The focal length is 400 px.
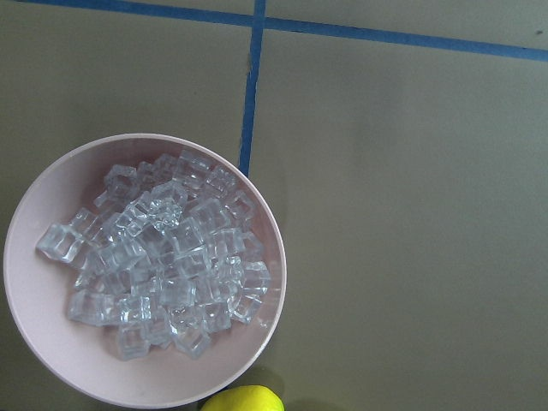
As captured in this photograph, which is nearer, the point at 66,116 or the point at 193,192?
the point at 193,192

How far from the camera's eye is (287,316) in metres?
0.39

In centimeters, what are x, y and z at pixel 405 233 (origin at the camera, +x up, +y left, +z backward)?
(-2.8, -12.5, -38.1)

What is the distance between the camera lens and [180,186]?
0.32m

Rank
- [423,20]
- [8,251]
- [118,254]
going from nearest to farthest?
[8,251], [118,254], [423,20]

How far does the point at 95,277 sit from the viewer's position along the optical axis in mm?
335

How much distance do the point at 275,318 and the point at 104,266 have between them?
15.1cm

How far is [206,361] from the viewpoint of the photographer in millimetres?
328

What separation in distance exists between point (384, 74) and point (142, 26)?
0.23 metres

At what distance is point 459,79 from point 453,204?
0.385 ft

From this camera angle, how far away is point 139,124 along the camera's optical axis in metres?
0.37

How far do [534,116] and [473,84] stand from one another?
0.07m

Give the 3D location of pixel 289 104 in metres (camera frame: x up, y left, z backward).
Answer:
(0.093, -0.014, -0.368)

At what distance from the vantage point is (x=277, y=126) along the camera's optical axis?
370mm

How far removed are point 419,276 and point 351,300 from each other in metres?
0.07

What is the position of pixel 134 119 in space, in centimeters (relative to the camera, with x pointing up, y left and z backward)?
(7.9, 13.0, -36.7)

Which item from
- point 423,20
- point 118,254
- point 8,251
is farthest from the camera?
point 423,20

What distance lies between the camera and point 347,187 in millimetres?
376

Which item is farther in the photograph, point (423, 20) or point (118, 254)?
point (423, 20)

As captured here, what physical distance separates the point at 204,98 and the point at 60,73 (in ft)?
0.44

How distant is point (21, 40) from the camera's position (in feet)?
1.17

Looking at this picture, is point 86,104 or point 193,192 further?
point 86,104

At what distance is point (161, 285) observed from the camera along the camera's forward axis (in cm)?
32.5
